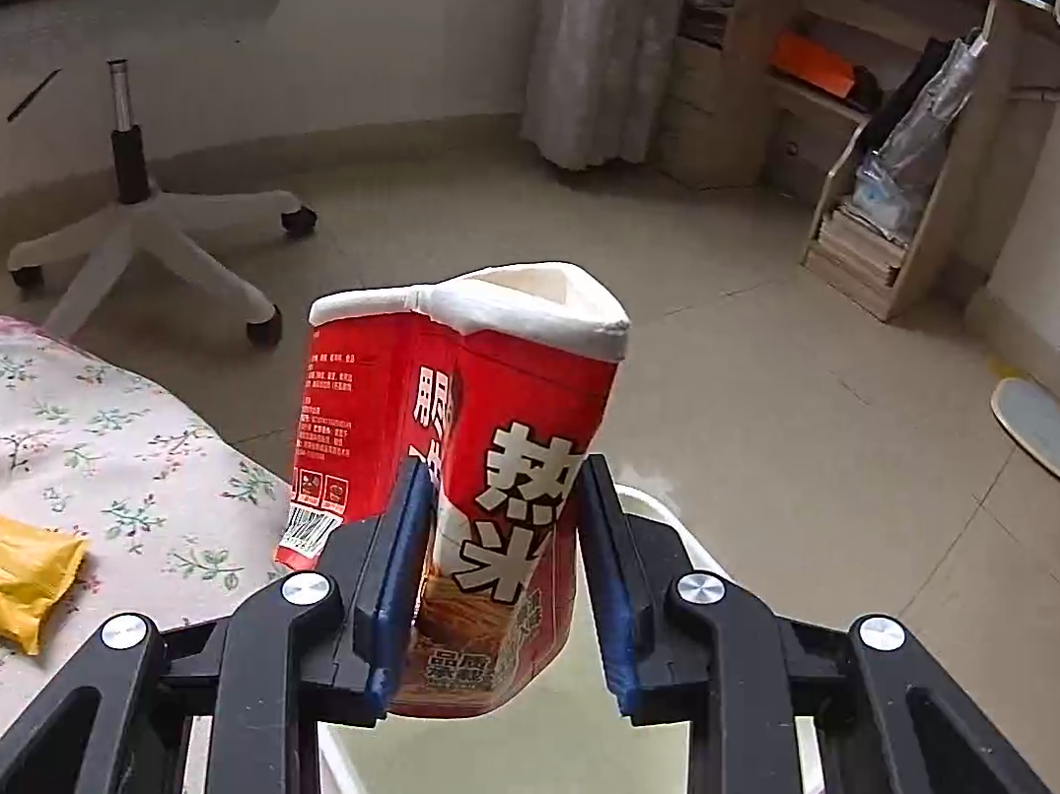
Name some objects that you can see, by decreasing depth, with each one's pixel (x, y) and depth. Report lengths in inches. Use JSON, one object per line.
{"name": "clear plastic bag", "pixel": [895, 209], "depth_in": 39.4}
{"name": "red gift bag", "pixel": [498, 379], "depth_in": 3.4}

